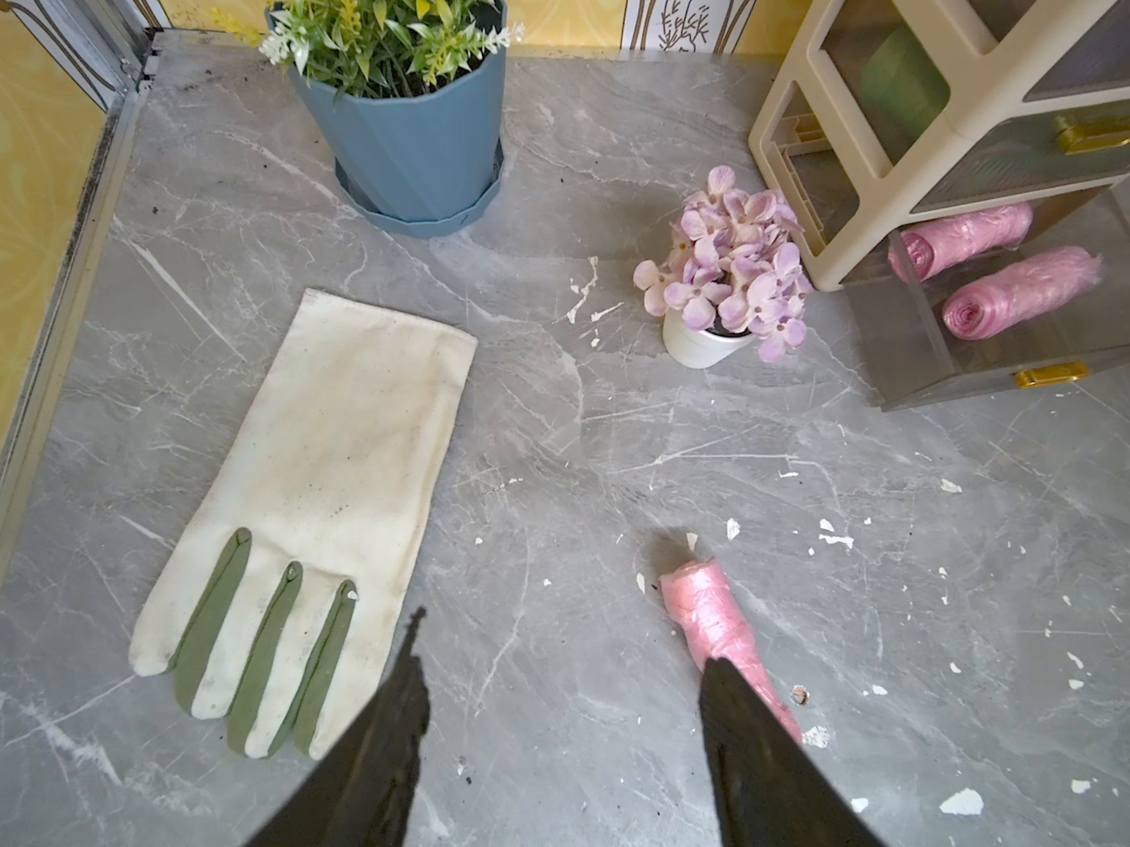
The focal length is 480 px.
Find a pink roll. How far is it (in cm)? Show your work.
Position in the image: (1035, 286)
Opposite edges: (1012, 265), (1034, 316)
Apparent span = √((1034 − 1012)² + (316 − 265)²) = 56 px
Actual span ≈ 3.8 cm
Distance = focal length × actual span ÷ apparent span = 480 × 3.8 ÷ 56 = 32.6 cm
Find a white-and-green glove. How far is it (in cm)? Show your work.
Position in the image: (271, 624)
Opposite edges: (218, 475), (411, 571)
Apparent span = √((411 − 218)² + (571 − 475)²) = 216 px
Actual span ≈ 13.4 cm
Distance = focal length × actual span ÷ apparent span = 480 × 13.4 ÷ 216 = 29.8 cm
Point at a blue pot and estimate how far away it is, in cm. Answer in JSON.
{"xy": [419, 149], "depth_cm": 28.9}
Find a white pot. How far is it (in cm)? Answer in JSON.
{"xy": [698, 348], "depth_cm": 32.5}
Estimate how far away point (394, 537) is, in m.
0.294
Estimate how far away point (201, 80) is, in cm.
41.2
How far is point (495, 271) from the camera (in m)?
0.373
